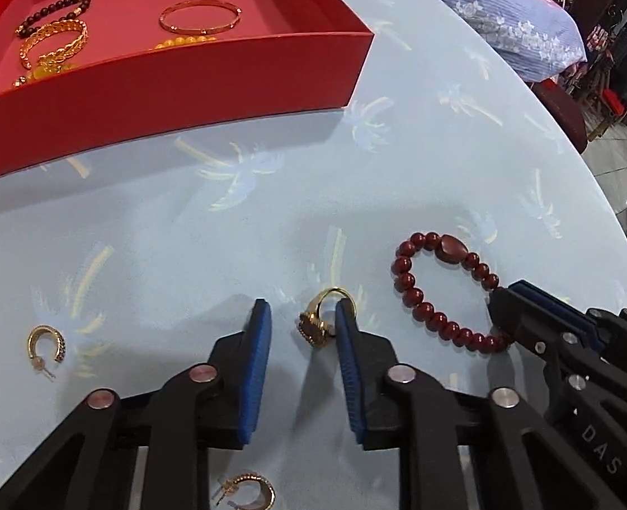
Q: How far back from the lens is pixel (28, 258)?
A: 11 centimeters
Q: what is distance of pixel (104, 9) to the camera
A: 19 centimeters
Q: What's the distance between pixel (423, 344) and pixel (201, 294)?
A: 9 centimeters
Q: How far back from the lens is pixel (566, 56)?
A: 52 centimeters
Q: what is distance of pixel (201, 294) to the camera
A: 13 centimeters
